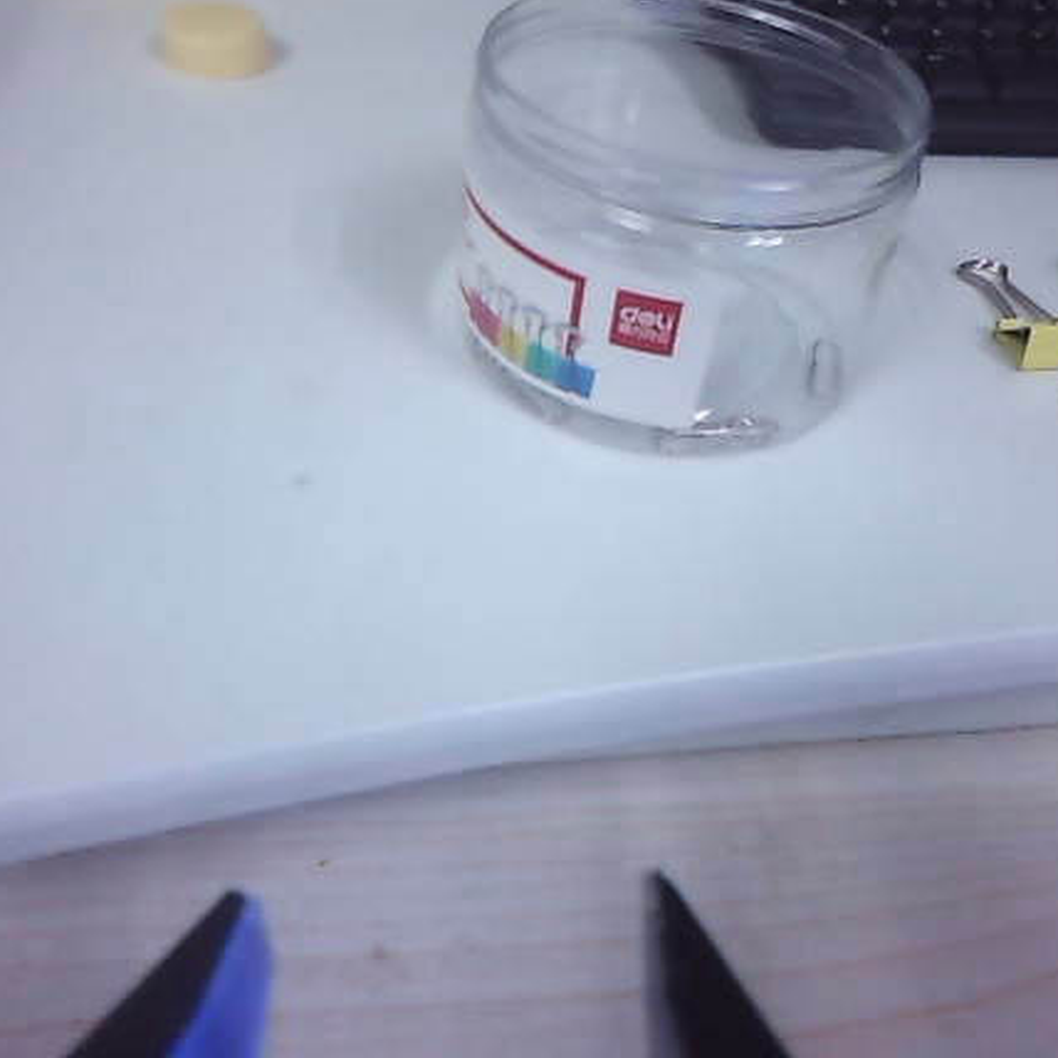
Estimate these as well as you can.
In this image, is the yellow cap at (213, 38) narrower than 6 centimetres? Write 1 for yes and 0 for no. 1
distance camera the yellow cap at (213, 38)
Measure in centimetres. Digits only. 35.5
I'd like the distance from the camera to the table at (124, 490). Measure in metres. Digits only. 0.221
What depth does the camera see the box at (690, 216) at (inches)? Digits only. 8.3
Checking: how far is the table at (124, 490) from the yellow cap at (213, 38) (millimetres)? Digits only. 195
